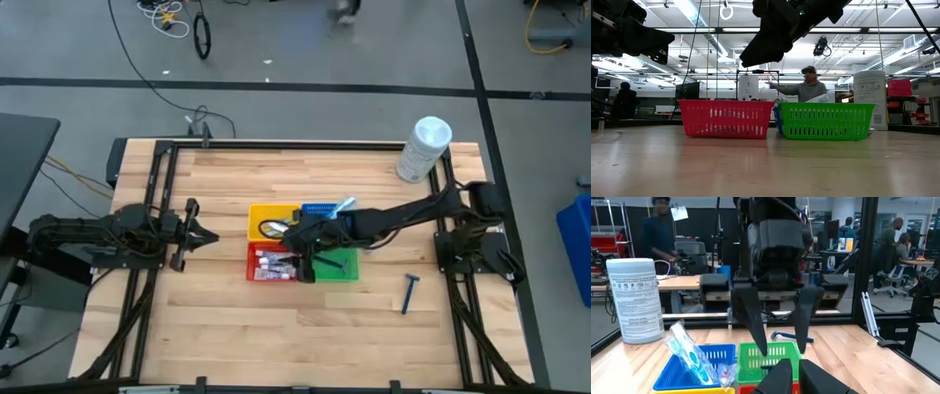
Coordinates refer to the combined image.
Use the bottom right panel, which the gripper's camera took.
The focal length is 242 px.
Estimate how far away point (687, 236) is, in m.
3.97
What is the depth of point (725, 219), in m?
3.73
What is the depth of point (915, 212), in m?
4.15
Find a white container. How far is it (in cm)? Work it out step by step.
Location: (637, 299)
Edges: (629, 258), (643, 343)
Apparent size = sqrt((643 - 629)^2 + (343 - 258)^2) = 86 px
Real size ≈ 21.5 cm
Distance = focal length * real size / apparent size = 242 * 21.5 / 86 = 60.5 cm
